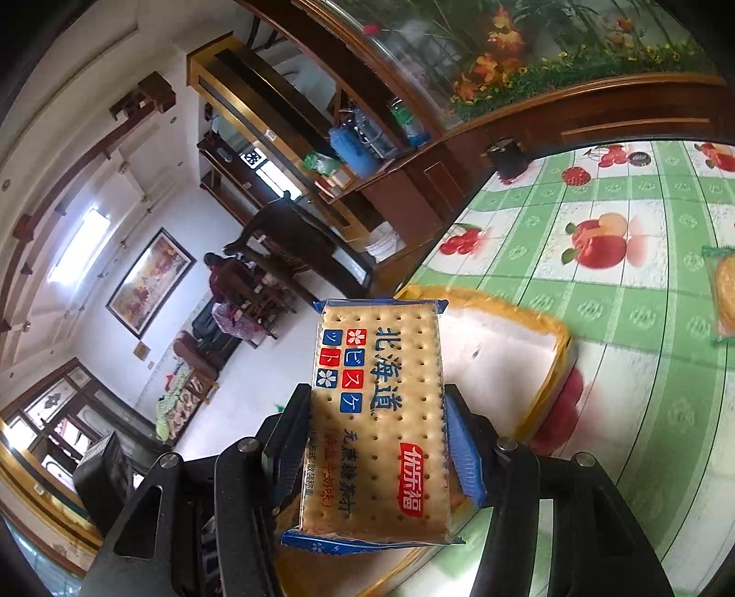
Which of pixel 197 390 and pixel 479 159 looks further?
pixel 197 390

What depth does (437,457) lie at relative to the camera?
0.092 meters

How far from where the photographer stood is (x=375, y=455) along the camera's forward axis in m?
0.094

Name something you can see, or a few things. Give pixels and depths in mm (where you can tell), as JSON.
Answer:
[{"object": "box", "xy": [542, 321], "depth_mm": 167}, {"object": "blue-trimmed cracker pack", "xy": [376, 414], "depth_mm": 104}, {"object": "table", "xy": [643, 220]}]

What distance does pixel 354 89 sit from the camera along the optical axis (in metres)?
1.071

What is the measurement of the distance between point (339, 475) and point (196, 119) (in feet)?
11.623

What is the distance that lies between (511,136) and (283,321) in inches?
117.26

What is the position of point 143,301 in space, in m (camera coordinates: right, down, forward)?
(-3.832, -0.250, 3.537)

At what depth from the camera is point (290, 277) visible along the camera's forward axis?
33.47 inches

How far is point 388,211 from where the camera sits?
5.161 feet

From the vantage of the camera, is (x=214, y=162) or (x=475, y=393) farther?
(x=214, y=162)

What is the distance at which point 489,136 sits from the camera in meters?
0.933

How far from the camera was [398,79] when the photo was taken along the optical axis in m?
0.934

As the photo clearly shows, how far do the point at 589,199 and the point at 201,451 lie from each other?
367.3 cm

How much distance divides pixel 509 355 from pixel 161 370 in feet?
17.041

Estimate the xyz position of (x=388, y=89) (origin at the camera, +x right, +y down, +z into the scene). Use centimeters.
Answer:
(7.1, -117.7, 112.2)

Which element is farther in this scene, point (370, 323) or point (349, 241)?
point (349, 241)

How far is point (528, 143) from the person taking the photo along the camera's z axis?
84.2 cm
